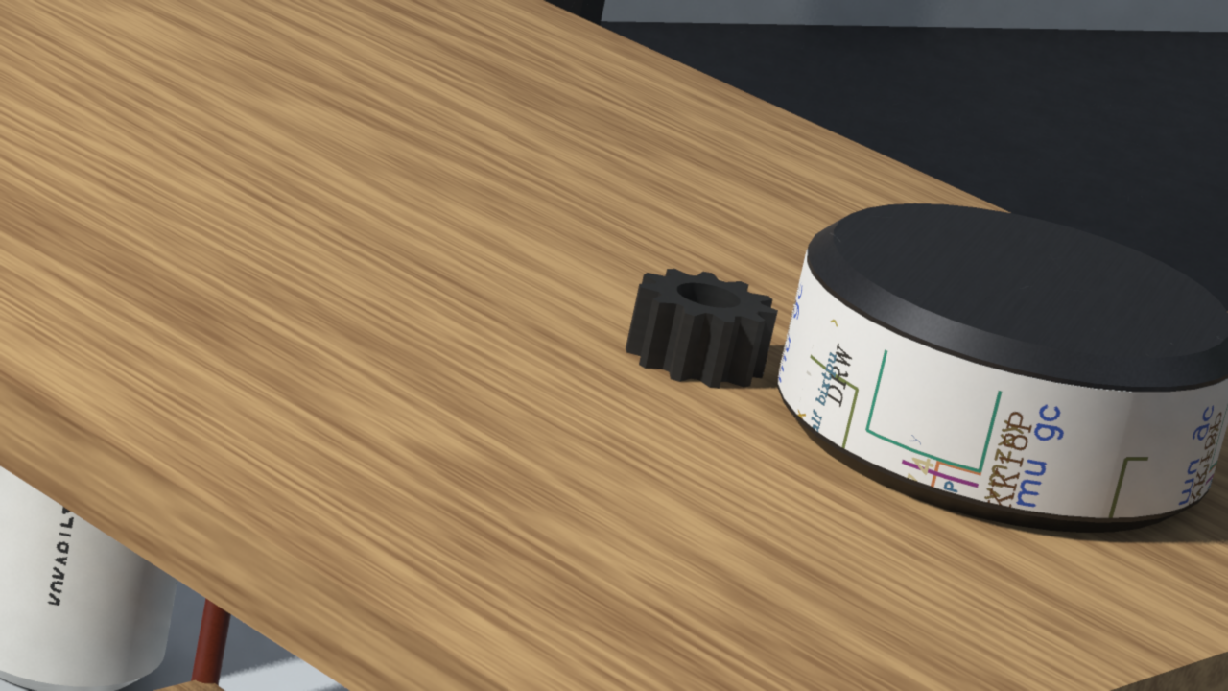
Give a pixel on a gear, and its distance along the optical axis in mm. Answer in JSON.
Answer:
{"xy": [701, 328], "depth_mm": 711}

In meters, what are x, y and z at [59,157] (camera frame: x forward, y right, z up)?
(0.762, -0.114, 0.039)

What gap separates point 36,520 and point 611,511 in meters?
0.446

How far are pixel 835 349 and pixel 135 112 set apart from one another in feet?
0.630

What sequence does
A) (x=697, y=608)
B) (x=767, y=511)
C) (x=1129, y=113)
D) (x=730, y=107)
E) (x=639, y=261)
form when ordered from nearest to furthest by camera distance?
(x=697, y=608)
(x=767, y=511)
(x=639, y=261)
(x=730, y=107)
(x=1129, y=113)

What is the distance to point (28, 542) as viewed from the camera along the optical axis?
106.2 cm

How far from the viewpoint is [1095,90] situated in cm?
538.6

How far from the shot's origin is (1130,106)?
534.5 cm

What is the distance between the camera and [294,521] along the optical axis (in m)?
0.614

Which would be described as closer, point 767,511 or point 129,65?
point 767,511

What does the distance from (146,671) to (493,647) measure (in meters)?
0.524

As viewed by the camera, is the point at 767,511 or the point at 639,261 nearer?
the point at 767,511

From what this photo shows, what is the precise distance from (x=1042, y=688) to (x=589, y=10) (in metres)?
2.997

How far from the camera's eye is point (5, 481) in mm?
1062

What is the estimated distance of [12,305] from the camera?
68.0 centimetres

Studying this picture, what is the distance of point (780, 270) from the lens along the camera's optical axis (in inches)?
30.98

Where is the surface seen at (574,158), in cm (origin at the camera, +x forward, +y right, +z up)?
(83.1, -0.9, 4.2)

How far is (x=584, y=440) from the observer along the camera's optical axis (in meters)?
0.674
